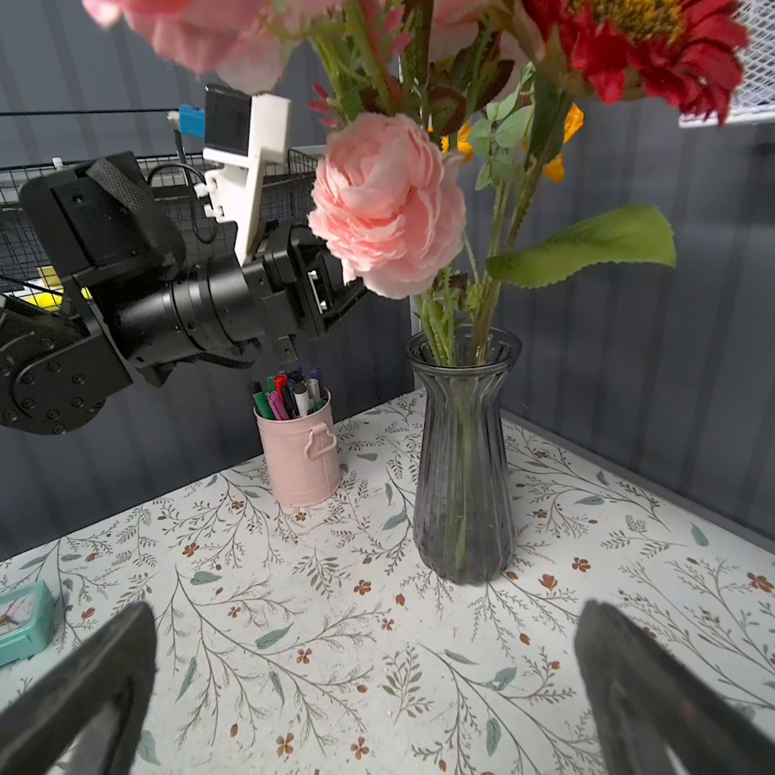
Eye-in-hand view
**If a background remover erased everything farther away than the nearer of the vase and the pink flower seen at (x=390, y=205), would the vase survive?**
no

**If the photo were rotated 90 degrees clockwise, which would be further left: the pink flower seen at (x=390, y=205) or the vase?**
the vase

**If the only one of the vase and the pink flower seen at (x=390, y=205) left unmoved is the one nearest the lens, is the pink flower seen at (x=390, y=205) left unmoved?**
yes

